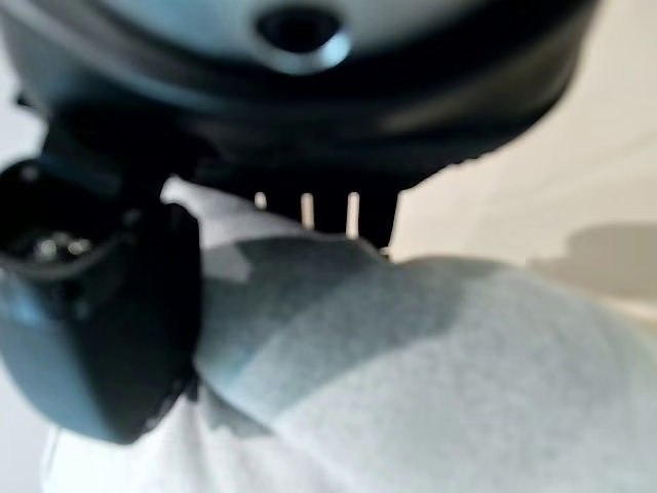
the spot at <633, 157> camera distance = 24.4 cm
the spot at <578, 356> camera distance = 8.1 cm
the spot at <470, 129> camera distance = 6.2 cm
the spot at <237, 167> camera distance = 7.2 cm
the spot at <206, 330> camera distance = 8.6 cm
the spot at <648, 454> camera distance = 6.9 cm
